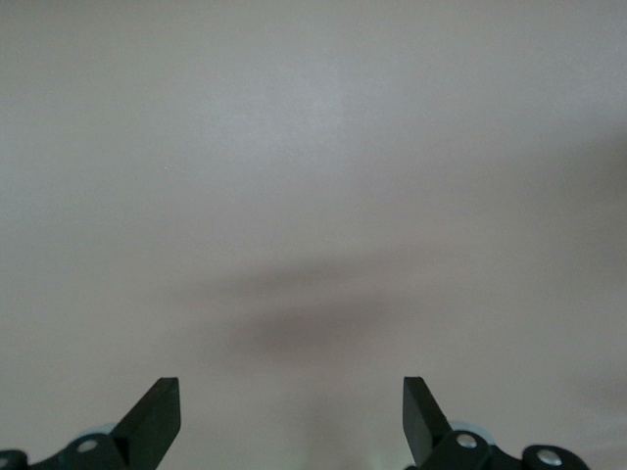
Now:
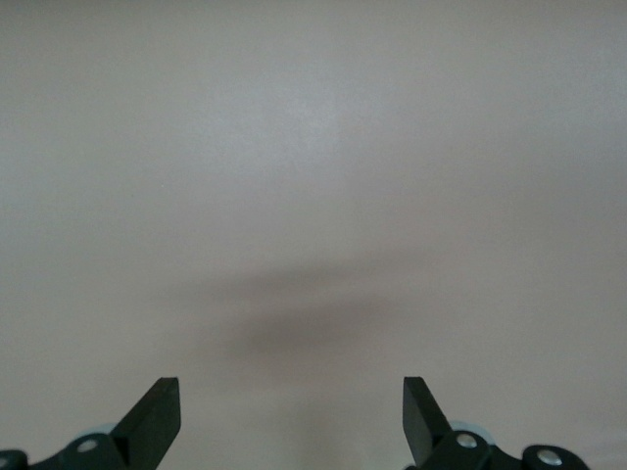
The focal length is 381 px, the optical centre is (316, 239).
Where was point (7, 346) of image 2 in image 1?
[15, 328]
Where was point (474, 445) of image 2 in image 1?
on the gripper
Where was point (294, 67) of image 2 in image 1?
[298, 44]
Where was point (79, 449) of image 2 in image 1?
on the gripper
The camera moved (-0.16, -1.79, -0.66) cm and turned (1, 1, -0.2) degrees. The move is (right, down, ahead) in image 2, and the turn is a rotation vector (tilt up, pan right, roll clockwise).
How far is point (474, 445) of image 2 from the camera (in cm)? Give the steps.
Same point in image 1: it moves with the camera, so can't triangulate
Depth ≈ 10.1 cm
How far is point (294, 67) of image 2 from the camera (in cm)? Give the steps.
Same point in image 1: (298, 44)
Lens distortion: small
Corrected for the turn = (298, 44) rotated by (-1, -1, 0.2) degrees = (292, 52)
Parallax in y = 52 - 67 = -15 px
Pixels from centre = 52 - 239 = -187 px
Depth = (focal length × move down - pixels from centre × move ahead) / parallax = (381 × (-1.79) - (-187) × (-0.66)) / (-15) = (-681.99 - 123.42) / (-15) = -805.41 / (-15) = 53.7 cm
